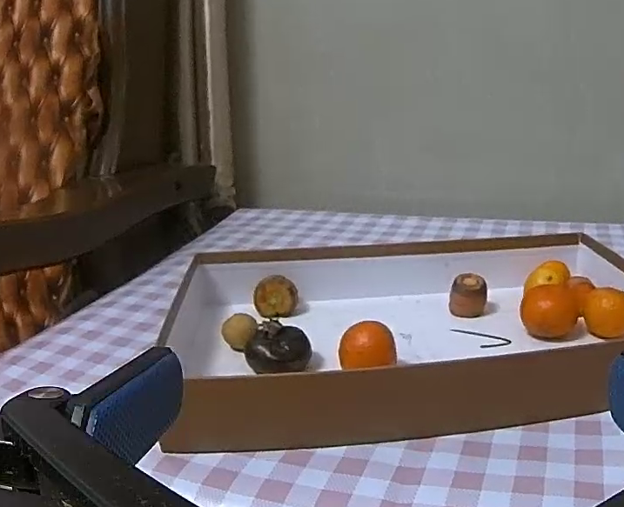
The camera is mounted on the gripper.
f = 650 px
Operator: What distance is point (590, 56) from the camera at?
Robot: 70.1 cm
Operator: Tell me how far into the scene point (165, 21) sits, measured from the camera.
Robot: 79.2 cm
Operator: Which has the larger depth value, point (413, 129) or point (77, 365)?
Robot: Point (413, 129)
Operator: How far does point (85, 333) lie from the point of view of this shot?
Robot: 49.5 cm
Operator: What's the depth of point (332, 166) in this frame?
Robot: 86.4 cm
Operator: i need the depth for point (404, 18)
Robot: 77.2 cm
